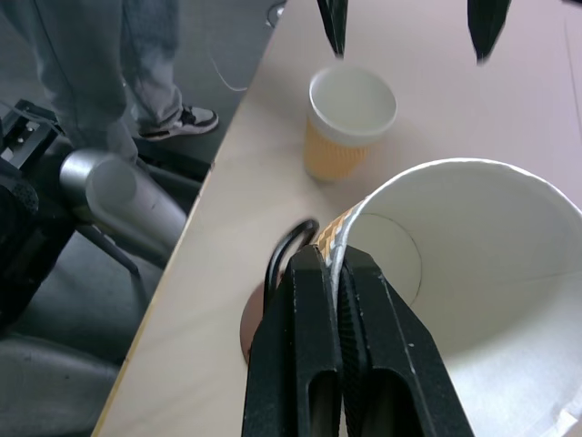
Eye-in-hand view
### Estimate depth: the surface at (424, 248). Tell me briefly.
The depth of the surface at (424, 248) is 15.1 cm.

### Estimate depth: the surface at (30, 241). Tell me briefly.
The depth of the surface at (30, 241) is 31.1 cm.

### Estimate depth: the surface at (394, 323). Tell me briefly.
The depth of the surface at (394, 323) is 6.4 cm.

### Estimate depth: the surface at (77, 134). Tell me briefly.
The depth of the surface at (77, 134) is 81.3 cm.

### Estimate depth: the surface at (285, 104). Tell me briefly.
The depth of the surface at (285, 104) is 37.8 cm.

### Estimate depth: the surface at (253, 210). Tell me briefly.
The depth of the surface at (253, 210) is 32.1 cm.

